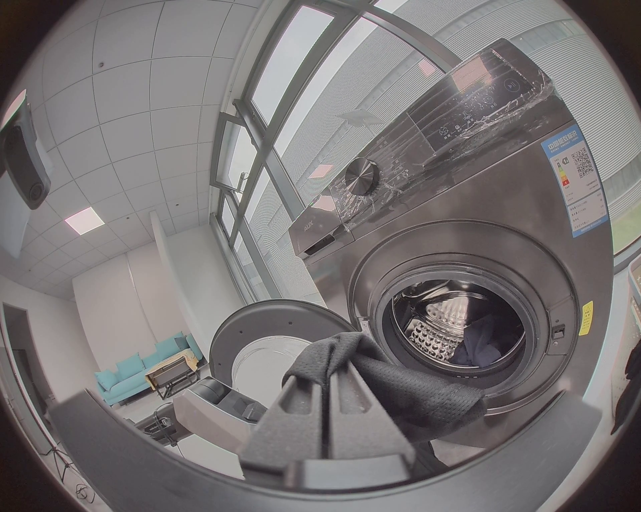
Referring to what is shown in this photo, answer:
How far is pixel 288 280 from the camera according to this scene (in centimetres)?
236.6

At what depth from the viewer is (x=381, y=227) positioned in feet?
0.876

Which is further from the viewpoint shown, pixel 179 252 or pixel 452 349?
pixel 179 252

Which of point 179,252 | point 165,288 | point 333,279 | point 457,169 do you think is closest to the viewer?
point 457,169

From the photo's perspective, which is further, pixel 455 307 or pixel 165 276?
pixel 165 276

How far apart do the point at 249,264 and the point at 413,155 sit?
335.0cm

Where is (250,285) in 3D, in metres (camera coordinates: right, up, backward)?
(-1.532, -0.651, -3.581)

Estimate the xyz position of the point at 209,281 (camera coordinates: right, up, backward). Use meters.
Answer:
(-2.388, -0.563, -3.301)

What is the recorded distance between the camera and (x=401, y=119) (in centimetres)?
18.2

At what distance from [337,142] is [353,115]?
0.229 meters

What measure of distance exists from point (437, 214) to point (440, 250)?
55mm

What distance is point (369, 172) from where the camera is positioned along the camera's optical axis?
0.232m

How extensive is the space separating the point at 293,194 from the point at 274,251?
1.030 meters

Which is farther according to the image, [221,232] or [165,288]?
[221,232]

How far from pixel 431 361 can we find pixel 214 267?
13.331 ft

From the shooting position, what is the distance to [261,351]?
35.8 cm

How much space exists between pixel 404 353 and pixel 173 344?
147.38 inches

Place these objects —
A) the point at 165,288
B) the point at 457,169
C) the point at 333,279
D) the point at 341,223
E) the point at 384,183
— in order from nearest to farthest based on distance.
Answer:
1. the point at 457,169
2. the point at 384,183
3. the point at 341,223
4. the point at 333,279
5. the point at 165,288

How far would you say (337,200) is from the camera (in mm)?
310

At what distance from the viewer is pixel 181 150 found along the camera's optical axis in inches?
68.05

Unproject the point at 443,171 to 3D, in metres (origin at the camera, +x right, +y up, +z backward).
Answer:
(0.147, 0.101, -0.169)

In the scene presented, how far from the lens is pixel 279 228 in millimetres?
2044

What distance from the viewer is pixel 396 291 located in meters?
0.294
